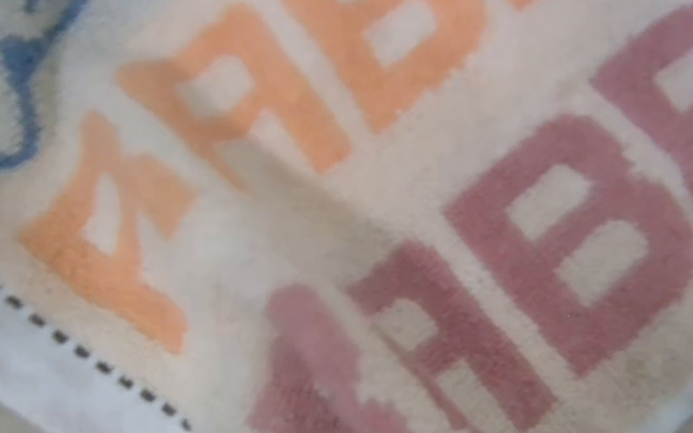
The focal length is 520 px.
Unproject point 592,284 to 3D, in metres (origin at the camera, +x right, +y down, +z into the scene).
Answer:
(0.048, 0.012, 0.097)

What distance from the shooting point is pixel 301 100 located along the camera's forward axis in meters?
0.113

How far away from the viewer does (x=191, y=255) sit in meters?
0.107

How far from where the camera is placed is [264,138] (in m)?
0.112

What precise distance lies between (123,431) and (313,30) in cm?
8.4

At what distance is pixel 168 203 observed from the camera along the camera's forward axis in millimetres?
109

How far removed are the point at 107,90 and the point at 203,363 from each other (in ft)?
0.181

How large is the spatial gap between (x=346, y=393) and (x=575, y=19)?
8.6 cm

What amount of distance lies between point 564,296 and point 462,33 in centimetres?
5.5

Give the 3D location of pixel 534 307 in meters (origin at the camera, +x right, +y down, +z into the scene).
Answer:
(0.037, 0.017, 0.097)

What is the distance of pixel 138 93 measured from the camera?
11.5cm

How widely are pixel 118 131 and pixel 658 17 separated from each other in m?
0.113

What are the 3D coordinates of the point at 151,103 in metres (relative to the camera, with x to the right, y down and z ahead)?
(-0.038, -0.020, 0.115)

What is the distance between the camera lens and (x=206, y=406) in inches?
3.94

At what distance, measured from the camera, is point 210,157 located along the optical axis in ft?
0.365

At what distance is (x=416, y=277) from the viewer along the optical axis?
10.2 centimetres

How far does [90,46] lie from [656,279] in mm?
121

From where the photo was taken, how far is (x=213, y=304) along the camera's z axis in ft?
0.342
